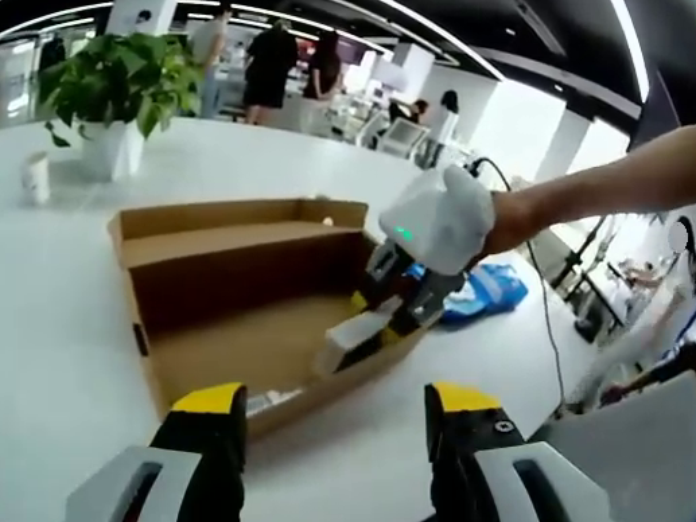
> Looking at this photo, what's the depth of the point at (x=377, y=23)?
The distance between the lens and the point at (x=377, y=23) is 455.2 cm.
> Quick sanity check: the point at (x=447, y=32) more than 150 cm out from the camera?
Yes.
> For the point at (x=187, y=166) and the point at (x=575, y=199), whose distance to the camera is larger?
Of the pair the point at (x=187, y=166) and the point at (x=575, y=199), the one farther out is the point at (x=187, y=166).
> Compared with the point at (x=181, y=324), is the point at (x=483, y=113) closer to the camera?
No.
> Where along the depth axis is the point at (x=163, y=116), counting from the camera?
Seen from the camera, the point at (x=163, y=116) lies at a depth of 37.6 cm.
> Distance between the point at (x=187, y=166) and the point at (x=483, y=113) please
The segment joining the point at (x=187, y=166) and the point at (x=483, y=113) has a length of 592.2 cm.
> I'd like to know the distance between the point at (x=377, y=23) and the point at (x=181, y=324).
The point at (x=377, y=23) and the point at (x=181, y=324) are 678.4 cm apart.
